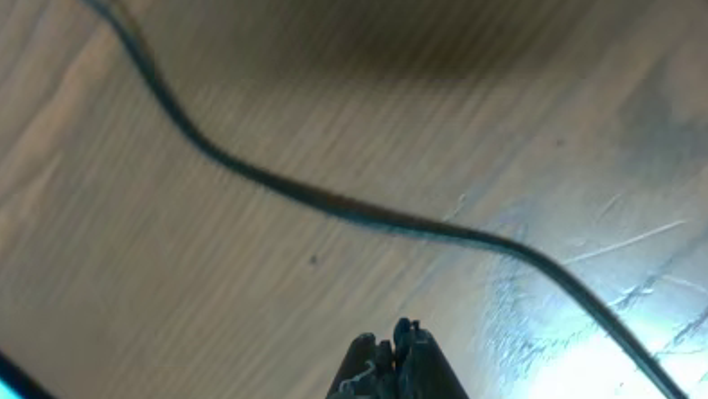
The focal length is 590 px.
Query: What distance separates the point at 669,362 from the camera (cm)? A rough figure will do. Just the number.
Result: 21
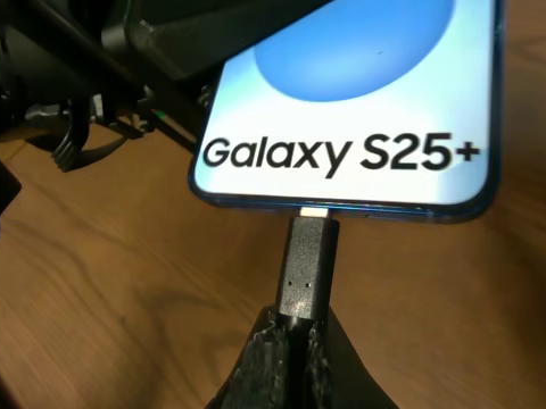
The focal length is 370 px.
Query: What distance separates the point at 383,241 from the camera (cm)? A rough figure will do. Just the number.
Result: 35
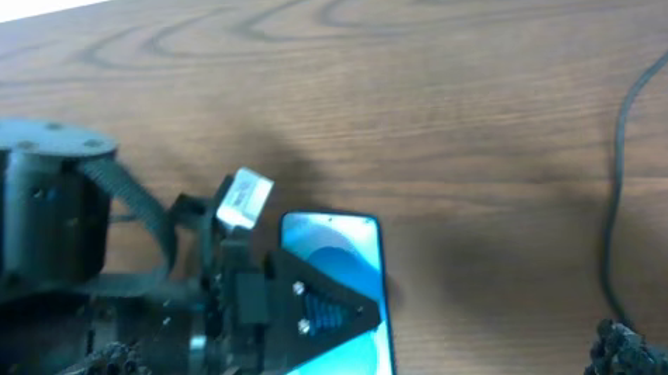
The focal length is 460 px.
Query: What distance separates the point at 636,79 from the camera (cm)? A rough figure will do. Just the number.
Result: 36
